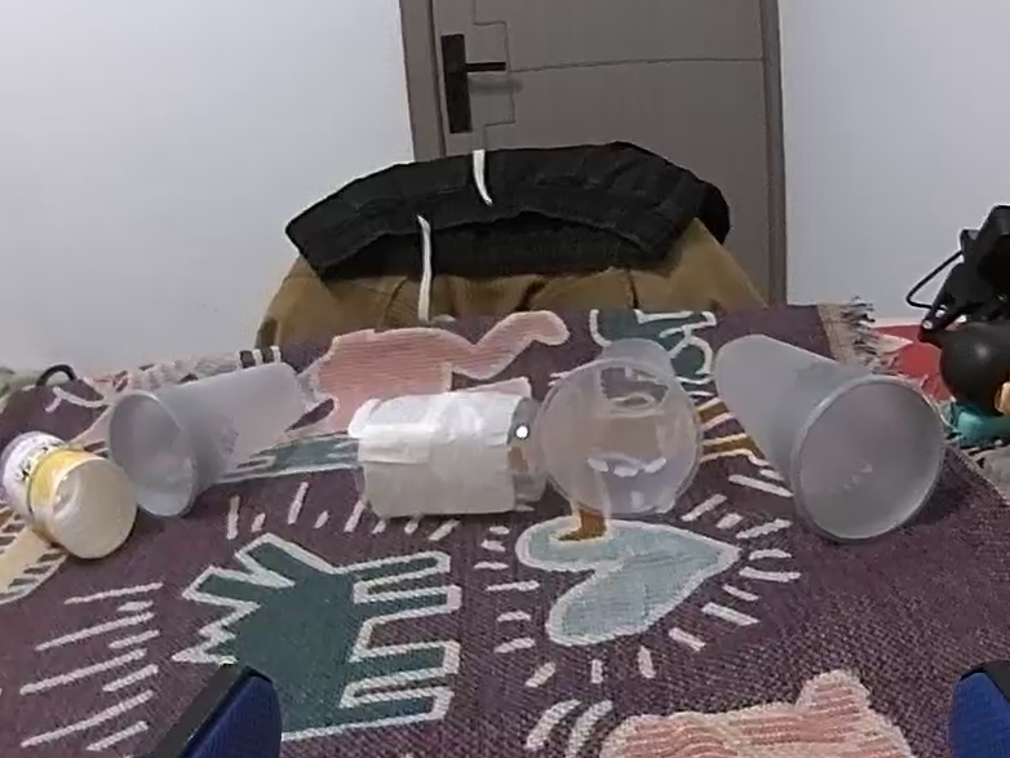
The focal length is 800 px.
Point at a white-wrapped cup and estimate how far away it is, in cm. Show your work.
Location: (446, 453)
Endpoints: (438, 393), (457, 516)
Size in pixels = √((457 − 438)² + (516 − 393)²) = 124 px
True size ≈ 6.9 cm
Distance = focal length × true size ÷ size in pixels = 800 × 6.9 ÷ 124 = 44.5 cm
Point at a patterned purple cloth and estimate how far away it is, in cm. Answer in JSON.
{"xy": [470, 691], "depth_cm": 31.2}
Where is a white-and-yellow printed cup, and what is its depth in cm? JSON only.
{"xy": [69, 492], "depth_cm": 39.7}
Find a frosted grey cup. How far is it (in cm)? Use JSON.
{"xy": [827, 433], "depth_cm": 37.2}
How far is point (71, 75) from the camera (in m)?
1.488
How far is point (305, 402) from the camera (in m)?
0.602
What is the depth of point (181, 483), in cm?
45.3
